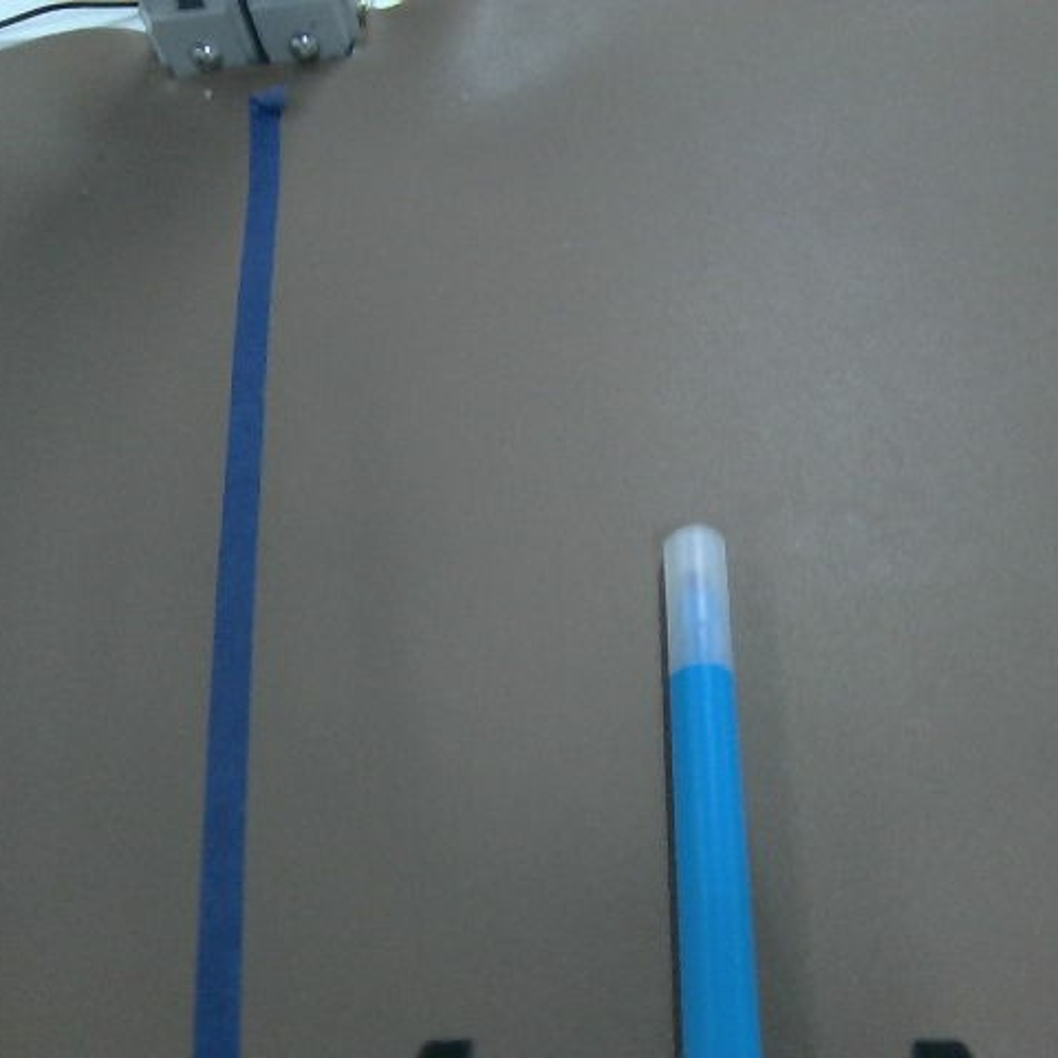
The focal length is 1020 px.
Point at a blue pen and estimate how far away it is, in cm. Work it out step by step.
Pixel: (706, 783)
Edges: (674, 793), (742, 790)
Size in the image = sqrt((742 - 674)^2 + (793 - 790)^2) = 68 px
True size: about 1.5 cm
Distance from the camera = focal length * true size / size in the image = 1020 * 1.5 / 68 = 22.5 cm
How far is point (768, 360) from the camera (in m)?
0.290
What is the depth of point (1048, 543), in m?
0.258
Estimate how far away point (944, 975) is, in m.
0.213
